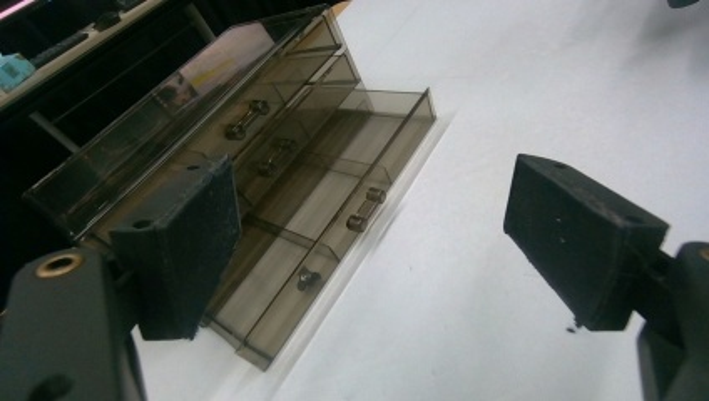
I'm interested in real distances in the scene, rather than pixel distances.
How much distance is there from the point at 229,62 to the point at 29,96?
97.6 centimetres

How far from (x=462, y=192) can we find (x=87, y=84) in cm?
147.1

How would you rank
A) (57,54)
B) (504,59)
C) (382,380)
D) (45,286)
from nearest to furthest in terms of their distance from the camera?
(45,286) < (382,380) < (504,59) < (57,54)

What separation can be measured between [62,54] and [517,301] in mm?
1320

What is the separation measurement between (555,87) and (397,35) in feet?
0.733

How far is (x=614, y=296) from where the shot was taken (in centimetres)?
7.3

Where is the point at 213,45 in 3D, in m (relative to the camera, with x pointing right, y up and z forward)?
(-0.137, 0.150, 0.350)

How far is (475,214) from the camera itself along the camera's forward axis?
22.6cm

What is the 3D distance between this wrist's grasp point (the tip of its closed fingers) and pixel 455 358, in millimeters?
115

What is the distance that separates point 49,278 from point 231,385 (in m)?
0.178

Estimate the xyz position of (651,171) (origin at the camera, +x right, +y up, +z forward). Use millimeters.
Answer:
(165, 16, 200)

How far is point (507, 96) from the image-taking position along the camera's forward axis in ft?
0.942

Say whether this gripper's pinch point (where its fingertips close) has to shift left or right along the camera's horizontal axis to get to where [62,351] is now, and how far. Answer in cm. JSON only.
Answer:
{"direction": "left", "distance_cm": 4.5}

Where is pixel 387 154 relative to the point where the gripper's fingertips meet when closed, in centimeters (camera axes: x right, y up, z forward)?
(1.8, 2.8, 14.6)

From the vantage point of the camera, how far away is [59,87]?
100.7cm

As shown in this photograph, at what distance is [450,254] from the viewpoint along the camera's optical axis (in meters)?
0.214

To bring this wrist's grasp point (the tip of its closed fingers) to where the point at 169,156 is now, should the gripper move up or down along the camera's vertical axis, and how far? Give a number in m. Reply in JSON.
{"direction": "up", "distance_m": 0.021}

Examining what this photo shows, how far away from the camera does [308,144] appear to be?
0.964 ft

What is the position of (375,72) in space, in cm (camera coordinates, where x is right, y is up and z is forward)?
(2.2, 13.9, 39.4)

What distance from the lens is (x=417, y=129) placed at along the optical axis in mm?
281

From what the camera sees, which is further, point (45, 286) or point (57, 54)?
point (57, 54)

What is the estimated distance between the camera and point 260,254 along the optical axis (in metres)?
0.272

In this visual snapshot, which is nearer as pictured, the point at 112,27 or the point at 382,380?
the point at 382,380

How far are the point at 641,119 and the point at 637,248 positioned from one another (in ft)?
0.687

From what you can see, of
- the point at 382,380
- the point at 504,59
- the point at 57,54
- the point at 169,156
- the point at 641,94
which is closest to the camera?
the point at 382,380

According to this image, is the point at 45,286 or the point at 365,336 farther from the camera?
the point at 365,336

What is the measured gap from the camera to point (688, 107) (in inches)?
8.58
